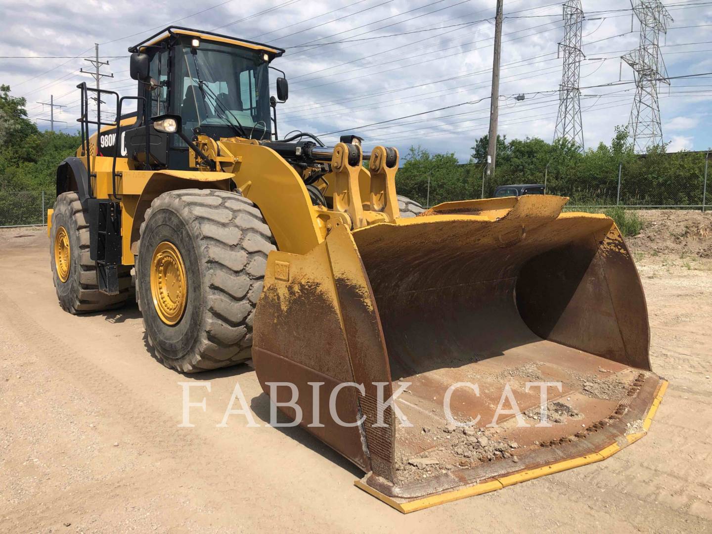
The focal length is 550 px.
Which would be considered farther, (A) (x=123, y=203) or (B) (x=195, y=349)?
(A) (x=123, y=203)

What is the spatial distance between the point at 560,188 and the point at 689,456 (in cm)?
1733

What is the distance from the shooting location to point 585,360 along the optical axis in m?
4.32

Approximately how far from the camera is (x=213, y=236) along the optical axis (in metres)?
3.75

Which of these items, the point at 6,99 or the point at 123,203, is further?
the point at 6,99

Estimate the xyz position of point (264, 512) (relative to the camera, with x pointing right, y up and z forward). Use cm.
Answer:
(-41, -111, 247)

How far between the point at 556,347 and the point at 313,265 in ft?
8.68

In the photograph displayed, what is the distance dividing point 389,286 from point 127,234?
2975 mm

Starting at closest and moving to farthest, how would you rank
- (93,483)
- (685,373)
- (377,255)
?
1. (93,483)
2. (377,255)
3. (685,373)

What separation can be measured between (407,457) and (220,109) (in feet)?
12.6

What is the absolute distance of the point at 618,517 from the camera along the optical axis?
2.46 metres

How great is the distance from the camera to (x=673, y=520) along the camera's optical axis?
2.46 meters

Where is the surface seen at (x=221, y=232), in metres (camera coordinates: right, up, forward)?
(-0.93, 0.24, 3.78)

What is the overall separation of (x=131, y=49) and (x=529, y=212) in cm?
434

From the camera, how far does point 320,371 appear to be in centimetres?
285

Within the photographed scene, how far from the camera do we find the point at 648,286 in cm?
891

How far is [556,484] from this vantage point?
2.72 metres

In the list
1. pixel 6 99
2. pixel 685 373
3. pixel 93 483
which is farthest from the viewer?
pixel 6 99

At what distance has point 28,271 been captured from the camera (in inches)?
408

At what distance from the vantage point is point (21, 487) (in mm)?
2662

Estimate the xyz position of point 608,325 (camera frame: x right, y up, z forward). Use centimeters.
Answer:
(201, -46, 434)

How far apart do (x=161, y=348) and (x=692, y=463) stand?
361 centimetres

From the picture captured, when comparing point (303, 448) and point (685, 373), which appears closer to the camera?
point (303, 448)
